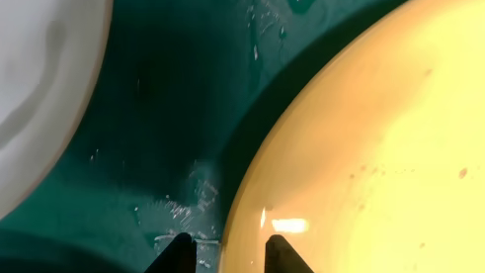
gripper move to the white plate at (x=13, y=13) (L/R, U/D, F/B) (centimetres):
6 to the left; 6 up; 2 forward
